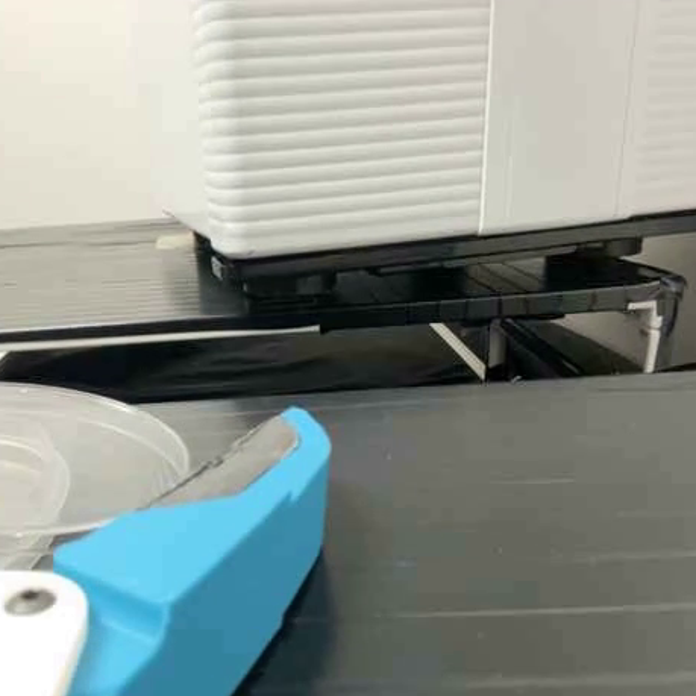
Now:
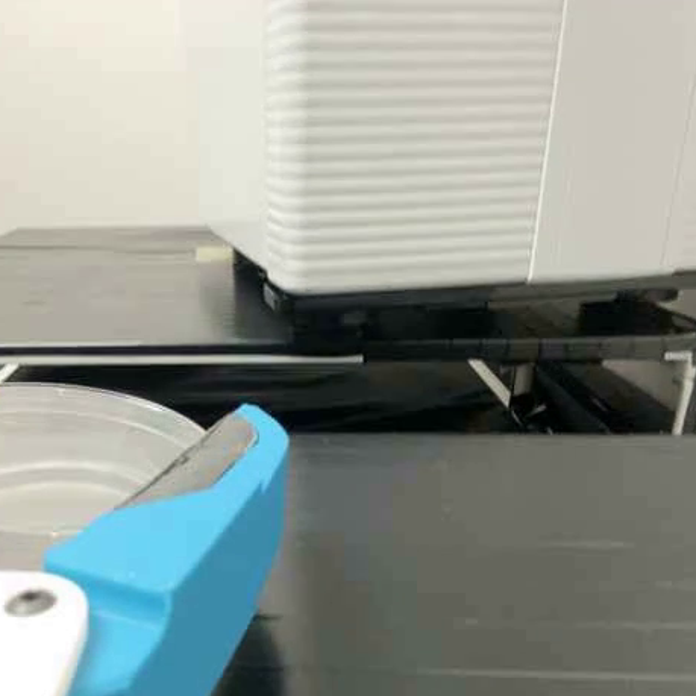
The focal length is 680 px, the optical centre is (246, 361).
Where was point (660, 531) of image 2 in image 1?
[610, 466]
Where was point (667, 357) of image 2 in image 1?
[631, 307]
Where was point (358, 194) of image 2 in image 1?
[296, 150]
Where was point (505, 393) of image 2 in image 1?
[480, 365]
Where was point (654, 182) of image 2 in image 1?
[602, 123]
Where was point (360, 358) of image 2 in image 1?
[317, 328]
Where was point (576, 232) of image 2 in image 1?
[526, 180]
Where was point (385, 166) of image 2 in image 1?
[322, 118]
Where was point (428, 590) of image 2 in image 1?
[359, 539]
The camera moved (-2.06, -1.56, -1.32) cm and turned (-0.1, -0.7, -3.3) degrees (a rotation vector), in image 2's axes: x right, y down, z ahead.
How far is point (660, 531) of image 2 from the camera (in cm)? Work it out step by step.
Same point in image 1: (610, 466)
Lens distortion: small
Corrected for the turn = (610, 466) rotated by (0.1, 0.7, 3.3) degrees = (614, 487)
Parallax in x = 614 - 660 = -46 px
Pixels from centre = 614 - 246 = 368 px
Depth = (focal length · move right - pixels from centre · move ahead) / parallax = (680 · (-2.06) - 368 · (-1.32)) / (-46) = (-1400.8 - (-485.76)) / (-46) = -915.04 / (-46) = 19.9 cm
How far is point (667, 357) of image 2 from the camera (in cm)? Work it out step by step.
Same point in image 1: (631, 307)
Lens distortion: small
Corrected for the turn = (631, 307) rotated by (0.1, 0.7, 3.3) degrees = (645, 328)
Parallax in y = 328 - 357 = -29 px
Pixels from centre = 328 - 361 = -33 px
Depth = (focal length · move down - pixels from centre · move ahead) / parallax = (680 · (-1.56) - (-33) · (-1.32)) / (-29) = (-1060.8 - 43.56) / (-29) = -1104.36 / (-29) = 38.1 cm
